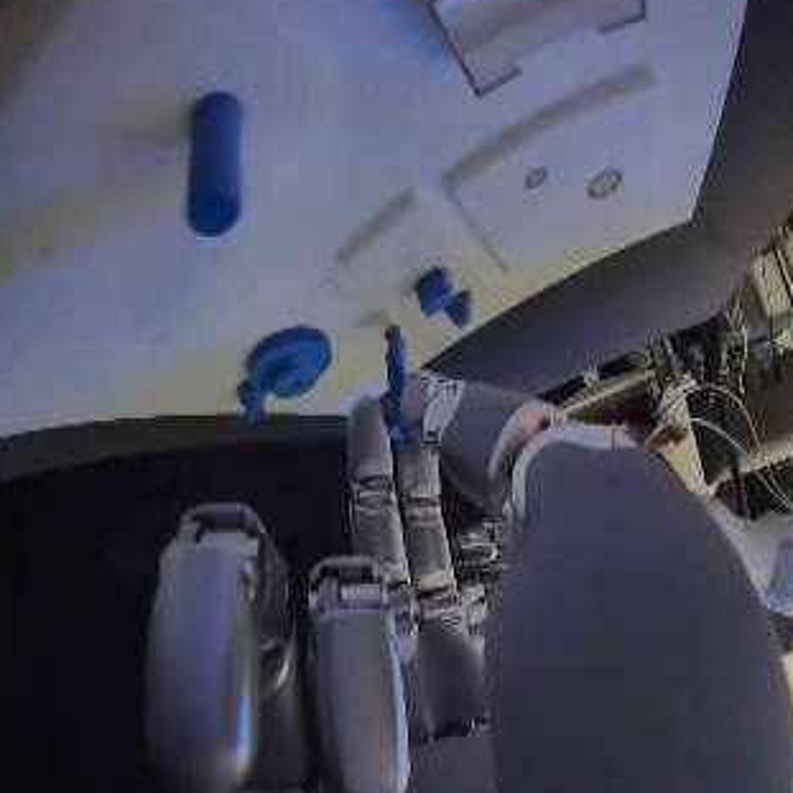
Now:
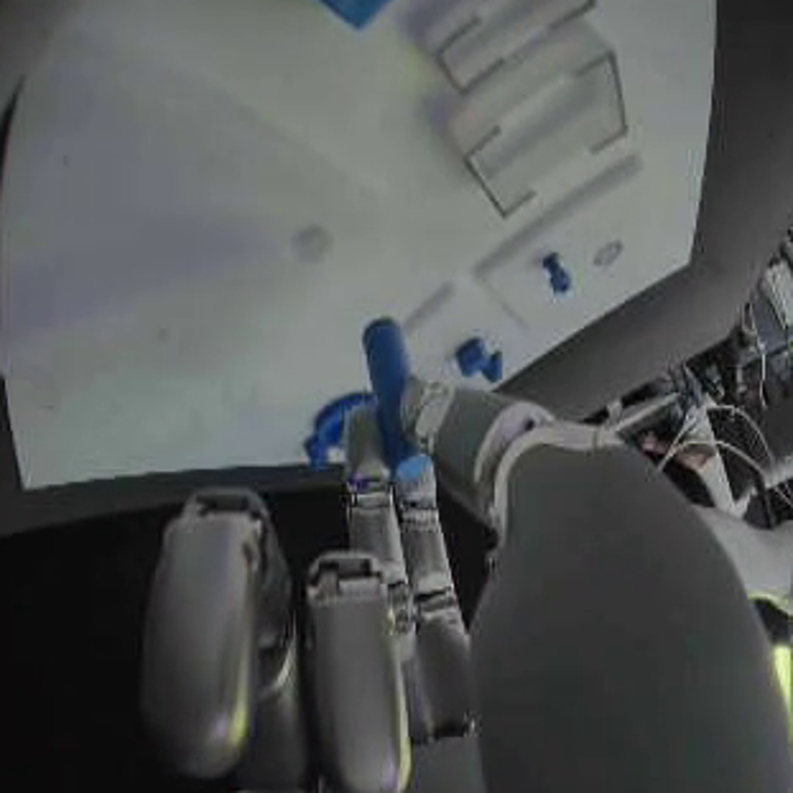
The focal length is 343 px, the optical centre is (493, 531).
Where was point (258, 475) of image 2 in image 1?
[190, 427]
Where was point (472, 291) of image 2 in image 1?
[438, 207]
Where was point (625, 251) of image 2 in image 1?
[625, 185]
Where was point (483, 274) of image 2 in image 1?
[451, 185]
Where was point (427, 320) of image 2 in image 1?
[381, 236]
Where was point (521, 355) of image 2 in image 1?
[494, 299]
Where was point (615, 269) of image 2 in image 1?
[611, 205]
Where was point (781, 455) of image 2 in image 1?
[761, 442]
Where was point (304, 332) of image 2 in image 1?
[226, 245]
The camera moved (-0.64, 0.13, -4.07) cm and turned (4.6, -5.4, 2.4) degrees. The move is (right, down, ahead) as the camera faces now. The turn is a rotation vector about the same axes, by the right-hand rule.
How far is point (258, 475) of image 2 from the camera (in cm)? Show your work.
Match in image 1: (190, 427)
Lens distortion: too large to triangulate
Depth by eye ≈ 29.5 cm
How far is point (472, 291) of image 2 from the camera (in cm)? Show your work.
Match in image 1: (438, 207)
Lens distortion: too large to triangulate
Depth by eye ≈ 20.4 cm
